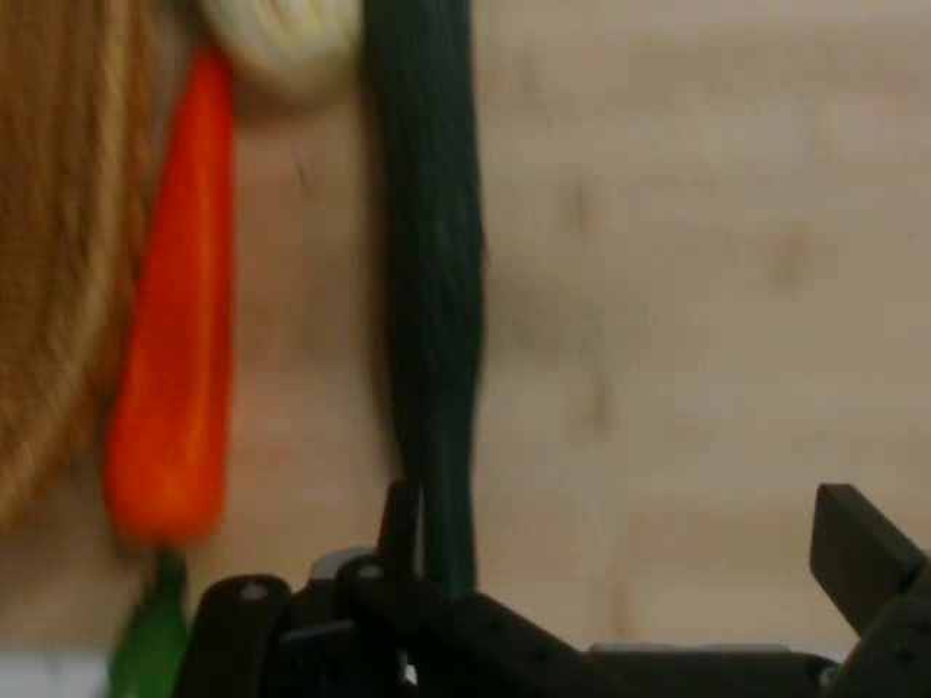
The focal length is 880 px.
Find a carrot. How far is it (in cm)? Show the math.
Pixel: (176, 378)
Opposite edges: (160, 546), (191, 70)
Size in pixels = √((191 - 160)² + (546 - 70)²) = 477 px
Actual size ≈ 18.3 cm
Distance = focal length · actual size / size in pixels = 880 · 18.3 / 477 = 33.8 cm
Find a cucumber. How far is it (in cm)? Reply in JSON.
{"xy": [432, 291], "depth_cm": 32.1}
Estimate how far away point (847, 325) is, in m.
0.334
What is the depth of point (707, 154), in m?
0.341
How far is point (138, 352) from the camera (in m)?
0.325
